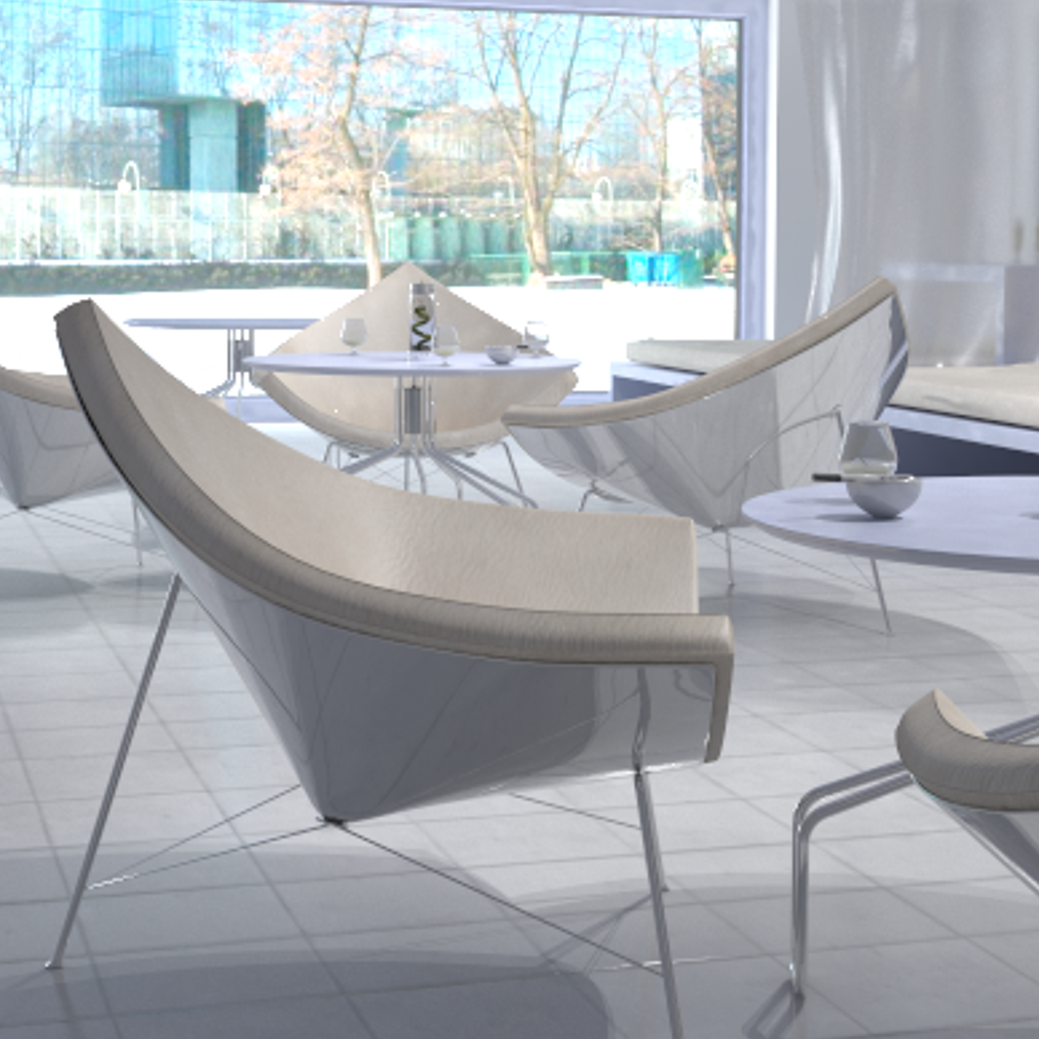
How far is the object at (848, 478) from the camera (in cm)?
254.2
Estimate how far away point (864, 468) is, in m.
2.669
